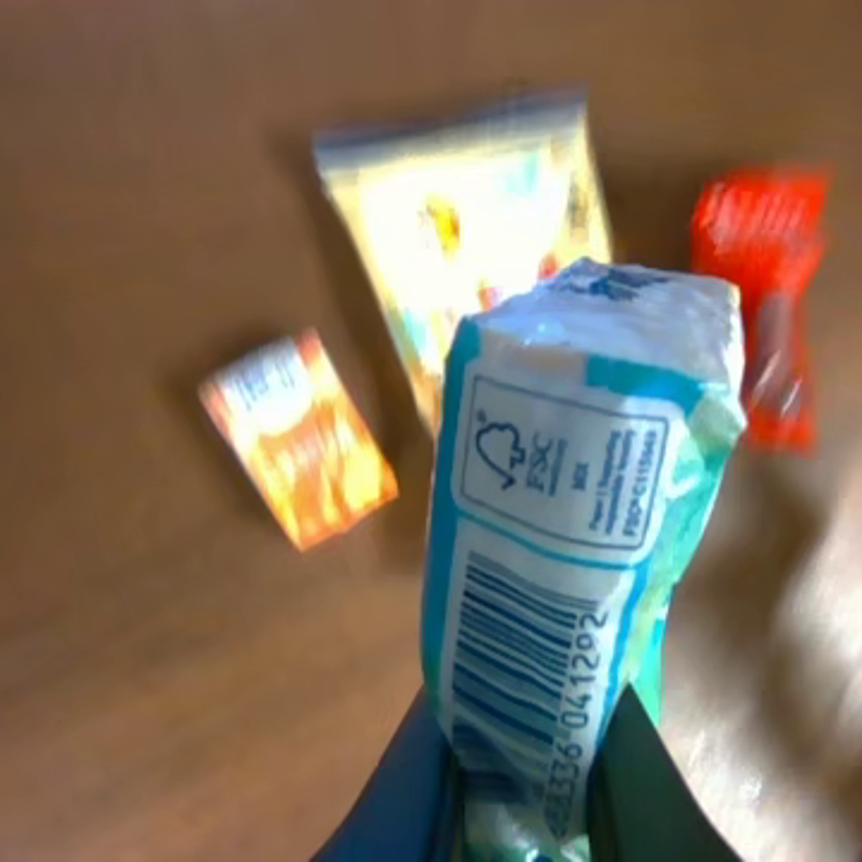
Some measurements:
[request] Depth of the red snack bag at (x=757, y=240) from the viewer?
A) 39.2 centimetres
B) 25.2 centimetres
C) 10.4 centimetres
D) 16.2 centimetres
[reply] A
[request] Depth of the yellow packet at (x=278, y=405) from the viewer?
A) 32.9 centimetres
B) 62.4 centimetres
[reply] A
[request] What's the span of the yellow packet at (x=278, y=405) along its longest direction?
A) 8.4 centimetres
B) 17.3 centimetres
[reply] A
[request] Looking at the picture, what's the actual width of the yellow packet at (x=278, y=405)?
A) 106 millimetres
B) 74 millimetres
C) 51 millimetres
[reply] C
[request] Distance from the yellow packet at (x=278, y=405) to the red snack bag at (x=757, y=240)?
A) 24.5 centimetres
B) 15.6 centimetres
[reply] A
